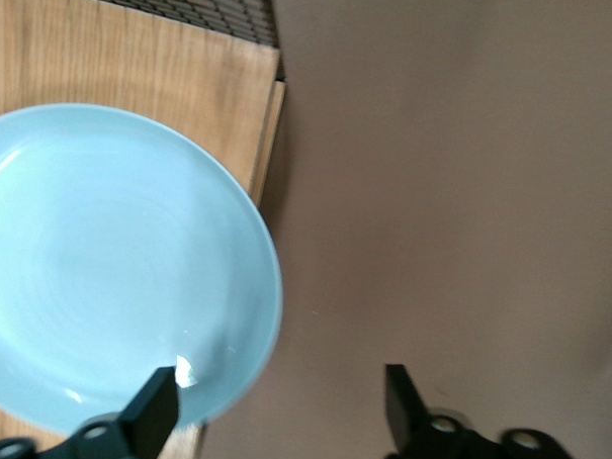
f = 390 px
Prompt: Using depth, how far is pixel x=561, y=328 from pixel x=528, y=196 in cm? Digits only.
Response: 15.9

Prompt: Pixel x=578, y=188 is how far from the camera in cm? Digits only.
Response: 38.0

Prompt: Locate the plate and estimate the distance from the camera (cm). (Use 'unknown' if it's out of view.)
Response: x=102, y=263, 20.2 cm

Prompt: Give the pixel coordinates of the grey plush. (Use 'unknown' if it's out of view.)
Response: unknown

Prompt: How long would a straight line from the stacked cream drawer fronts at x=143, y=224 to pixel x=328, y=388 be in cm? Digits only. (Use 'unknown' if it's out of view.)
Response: unknown

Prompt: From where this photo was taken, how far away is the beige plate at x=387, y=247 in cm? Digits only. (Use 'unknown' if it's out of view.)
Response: unknown

